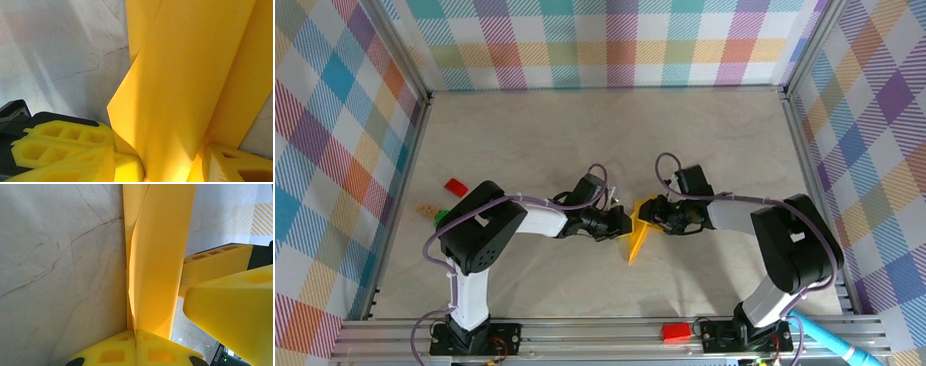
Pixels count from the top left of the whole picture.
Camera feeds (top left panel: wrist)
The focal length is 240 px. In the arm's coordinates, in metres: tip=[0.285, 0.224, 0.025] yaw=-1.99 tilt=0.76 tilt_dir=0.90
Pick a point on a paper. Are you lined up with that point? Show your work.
Paper: at (205, 56)
Going straight down, the gripper lands at: (168, 150)
Offset right in the picture: about 0.015 m
Offset up in the picture: about 0.042 m
Picture right, in the arm's axes = (cos(yaw), sin(yaw)) = (cos(-1.99), sin(-1.99)) = (-0.407, -0.913)
Picture up, in the arm's axes = (-sin(yaw), cos(yaw)) = (0.913, -0.407)
Move = offset right * picture right + offset up * picture up = 0.015 * (-0.407, -0.913) + 0.042 * (0.913, -0.407) = (0.032, -0.031) m
New position = tip + move = (0.285, 0.224) + (0.032, -0.031) = (0.317, 0.193) m
Length of the move = sqrt(0.032^2 + (-0.031)^2) = 0.045 m
Lined up (within 0.02 m)? 0.045 >= 0.02, so no
